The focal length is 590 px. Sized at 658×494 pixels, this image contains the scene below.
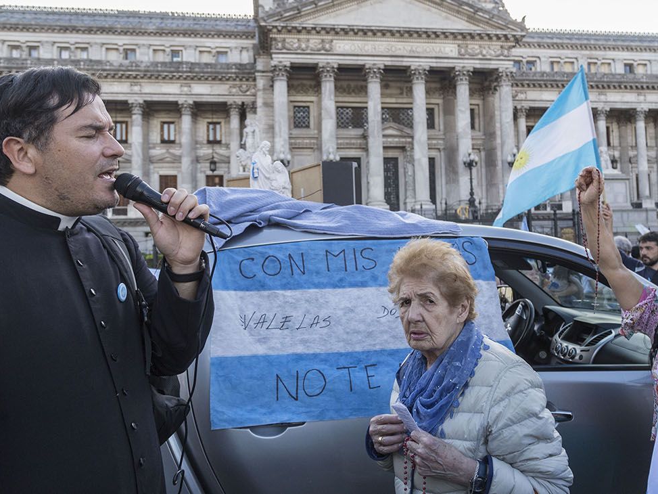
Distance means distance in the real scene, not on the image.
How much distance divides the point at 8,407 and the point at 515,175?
656cm

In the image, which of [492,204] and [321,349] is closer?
[321,349]

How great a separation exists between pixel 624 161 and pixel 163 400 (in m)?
50.0

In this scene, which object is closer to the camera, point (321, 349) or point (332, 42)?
point (321, 349)

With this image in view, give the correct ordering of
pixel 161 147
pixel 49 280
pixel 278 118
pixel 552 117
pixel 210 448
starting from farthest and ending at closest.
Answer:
pixel 161 147, pixel 278 118, pixel 552 117, pixel 210 448, pixel 49 280

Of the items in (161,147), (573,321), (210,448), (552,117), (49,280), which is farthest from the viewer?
(161,147)

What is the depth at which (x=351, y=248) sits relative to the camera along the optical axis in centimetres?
321

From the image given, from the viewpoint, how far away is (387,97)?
3834 centimetres

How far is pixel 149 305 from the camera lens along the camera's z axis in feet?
7.34

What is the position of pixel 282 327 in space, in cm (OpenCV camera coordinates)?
(-24, 41, 303)

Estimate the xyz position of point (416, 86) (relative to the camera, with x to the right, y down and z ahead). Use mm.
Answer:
(5408, -9930, 36029)

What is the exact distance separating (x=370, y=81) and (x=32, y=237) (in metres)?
35.5

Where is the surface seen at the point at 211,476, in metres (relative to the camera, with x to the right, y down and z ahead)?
(-0.53, 1.04, 2.69)

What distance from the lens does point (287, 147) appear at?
34352 mm

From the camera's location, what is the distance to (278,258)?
10.2ft

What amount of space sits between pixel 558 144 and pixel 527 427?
4.96 metres

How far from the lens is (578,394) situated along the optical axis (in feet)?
10.2

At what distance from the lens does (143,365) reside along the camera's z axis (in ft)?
6.78

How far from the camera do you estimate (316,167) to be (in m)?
8.01

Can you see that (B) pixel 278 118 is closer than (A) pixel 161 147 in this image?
Yes

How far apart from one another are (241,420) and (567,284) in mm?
2995

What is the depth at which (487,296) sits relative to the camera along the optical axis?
10.5 ft

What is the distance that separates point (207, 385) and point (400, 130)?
36364mm
